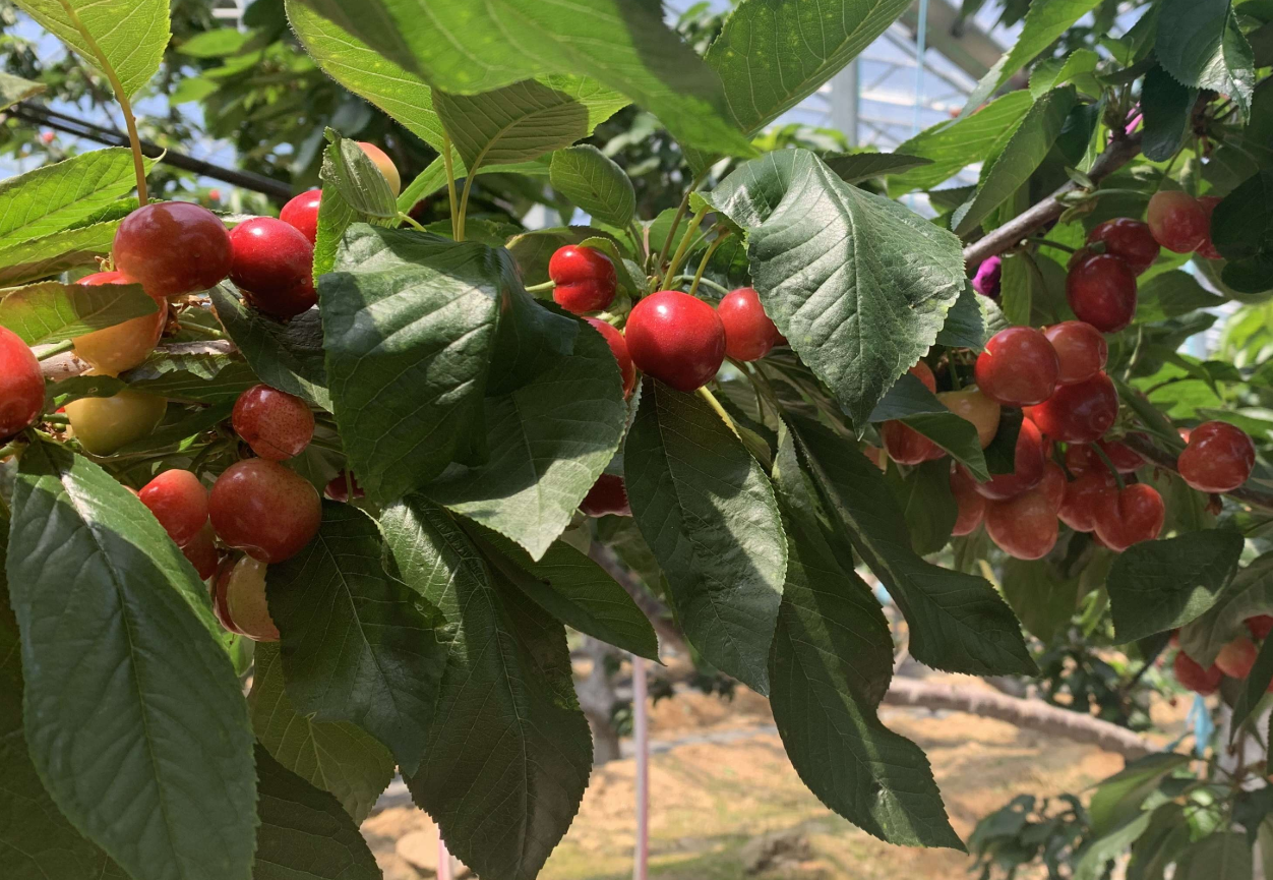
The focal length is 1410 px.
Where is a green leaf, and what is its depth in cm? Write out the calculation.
Location: (843, 687)
Endpoints: (786, 438), (893, 839)
Size in pixels = √((893 - 786)² + (839 - 438)²) = 415 px
True size ≈ 9.4 cm
Depth = focal length · true size / size in pixels = 1410 · 9.4 / 415 = 31.9 cm
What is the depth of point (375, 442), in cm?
25.0
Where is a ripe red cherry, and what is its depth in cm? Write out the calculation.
Location: (172, 248)
Endpoints: (112, 244), (229, 252)
Size in pixels = √((229 - 112)² + (252 - 244)²) = 117 px
True size ≈ 2.3 cm
Depth = focal length · true size / size in pixels = 1410 · 2.3 / 117 = 27.7 cm
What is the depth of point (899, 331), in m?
0.29
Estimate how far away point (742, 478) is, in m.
0.30
